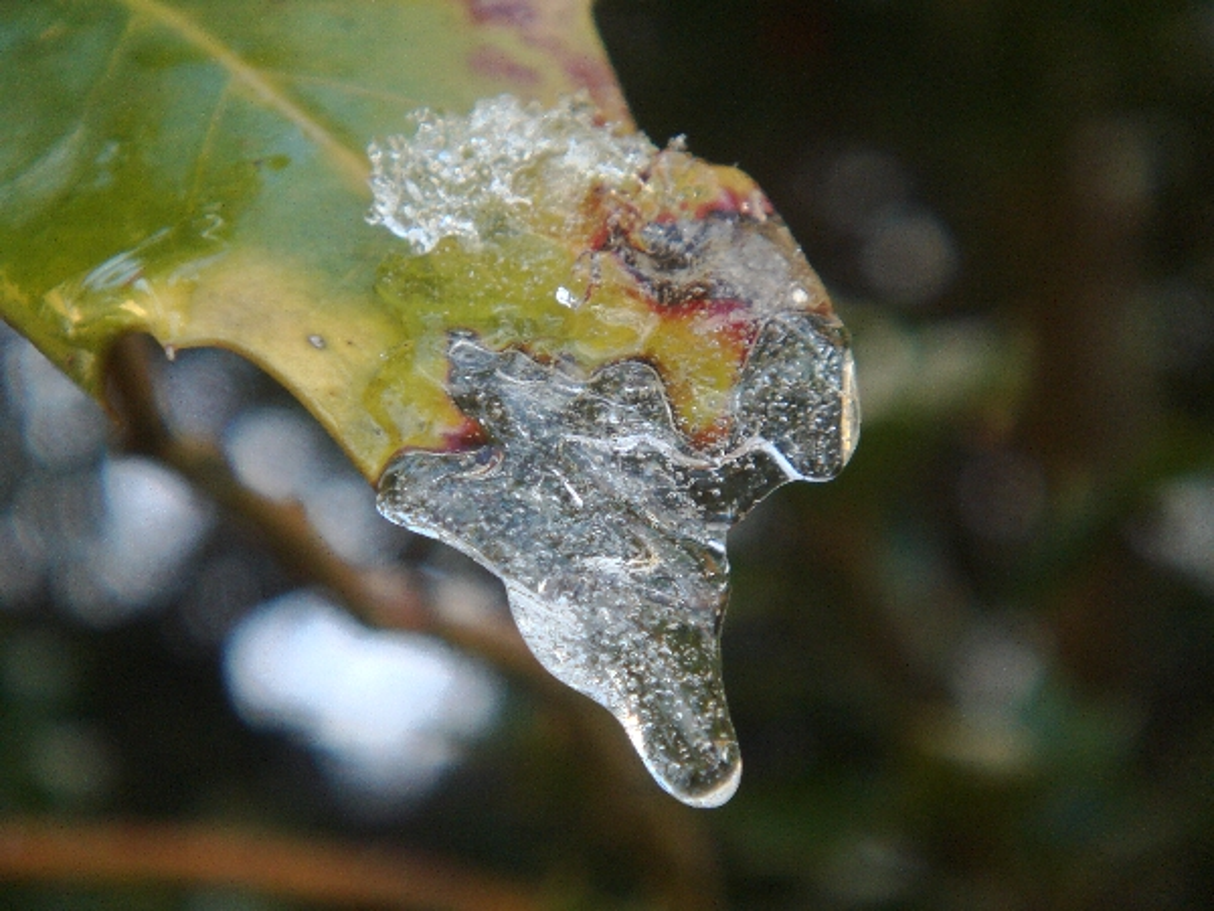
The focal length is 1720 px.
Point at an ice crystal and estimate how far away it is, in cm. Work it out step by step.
Location: (601, 395)
Opposite edges: (523, 104), (711, 802)
Apparent size = sqrt((711 - 523)^2 + (802 - 104)^2) = 723 px
Actual size: about 2.7 cm
Depth = focal length * actual size / apparent size = 1720 * 2.7 / 723 = 6.4 cm
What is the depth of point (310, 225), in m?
0.064
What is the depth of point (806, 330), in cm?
6.2
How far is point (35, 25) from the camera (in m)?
0.069
